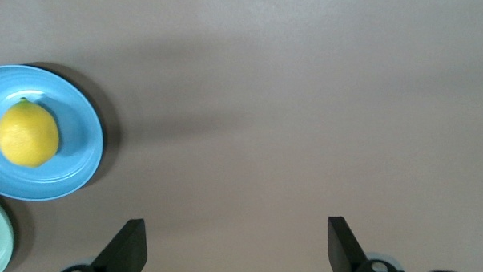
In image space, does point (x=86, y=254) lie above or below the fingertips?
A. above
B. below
B

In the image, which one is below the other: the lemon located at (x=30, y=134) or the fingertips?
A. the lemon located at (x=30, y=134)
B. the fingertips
B

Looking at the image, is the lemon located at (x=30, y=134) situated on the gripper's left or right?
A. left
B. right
A

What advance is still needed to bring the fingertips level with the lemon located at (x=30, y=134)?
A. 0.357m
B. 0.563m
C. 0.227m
C

